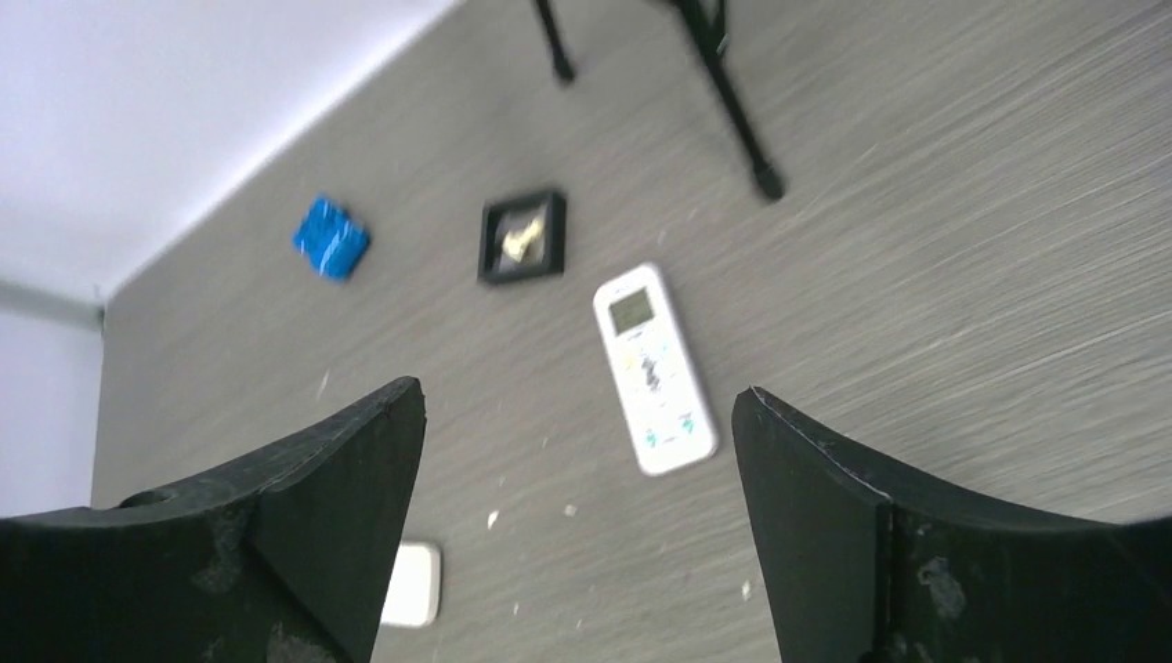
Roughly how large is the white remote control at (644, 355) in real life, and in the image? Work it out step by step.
Actual size: about 13.1 cm
Opposite edges: (617, 278), (683, 465)
Size in pixels = sqrt((683 - 617)^2 + (465 - 278)^2) = 198 px
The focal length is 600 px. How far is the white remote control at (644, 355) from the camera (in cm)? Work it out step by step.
Depth = focal length * actual size / size in pixels = 600 * 13.1 / 198 = 39.7 cm
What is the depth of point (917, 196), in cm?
34.4
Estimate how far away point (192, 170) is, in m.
0.74
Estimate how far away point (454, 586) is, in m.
0.43
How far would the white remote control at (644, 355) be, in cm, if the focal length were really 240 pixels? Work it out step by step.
Depth = focal length * actual size / size in pixels = 240 * 13.1 / 198 = 15.9 cm
